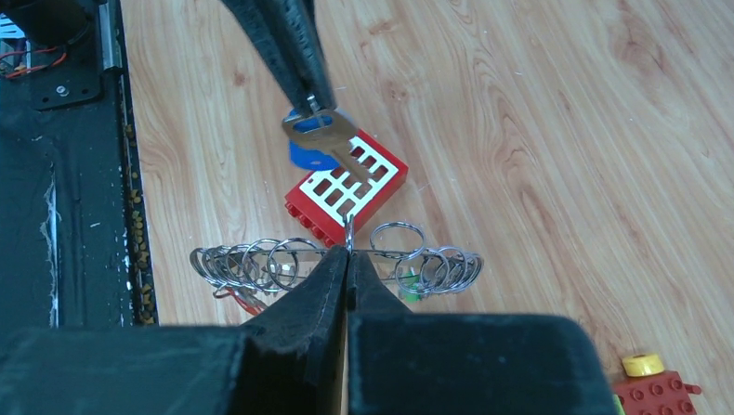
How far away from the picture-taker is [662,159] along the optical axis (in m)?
0.40

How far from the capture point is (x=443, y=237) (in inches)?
14.76

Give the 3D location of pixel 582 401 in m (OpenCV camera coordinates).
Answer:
(0.016, 0.015, 0.030)

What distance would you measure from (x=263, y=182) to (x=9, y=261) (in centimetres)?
24.0

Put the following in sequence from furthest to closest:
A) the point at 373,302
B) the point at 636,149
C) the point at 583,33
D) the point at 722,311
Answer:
the point at 583,33
the point at 636,149
the point at 722,311
the point at 373,302

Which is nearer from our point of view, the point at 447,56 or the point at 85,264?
the point at 85,264

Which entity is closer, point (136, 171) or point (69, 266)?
point (69, 266)

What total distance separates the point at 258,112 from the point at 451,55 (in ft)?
0.72

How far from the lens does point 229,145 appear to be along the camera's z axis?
40.5 centimetres

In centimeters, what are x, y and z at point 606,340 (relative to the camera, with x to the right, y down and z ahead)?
(20.9, 11.6, 34.6)

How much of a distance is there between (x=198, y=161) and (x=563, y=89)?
0.39m

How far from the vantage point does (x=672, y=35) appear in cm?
45.5

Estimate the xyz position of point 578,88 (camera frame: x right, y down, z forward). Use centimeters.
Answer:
(22.9, -12.9, 43.1)

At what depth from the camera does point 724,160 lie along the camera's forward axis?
404 millimetres

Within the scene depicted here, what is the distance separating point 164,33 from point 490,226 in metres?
0.42

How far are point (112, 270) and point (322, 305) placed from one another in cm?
35.4

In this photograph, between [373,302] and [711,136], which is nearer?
[373,302]

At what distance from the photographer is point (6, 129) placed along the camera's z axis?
40.5 centimetres

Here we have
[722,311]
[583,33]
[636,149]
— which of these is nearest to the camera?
[722,311]

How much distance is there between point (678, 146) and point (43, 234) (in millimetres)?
632

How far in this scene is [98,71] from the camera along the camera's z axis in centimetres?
42.5

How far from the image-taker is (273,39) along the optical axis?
4.07 inches

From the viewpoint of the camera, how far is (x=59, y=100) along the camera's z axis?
41.1 cm
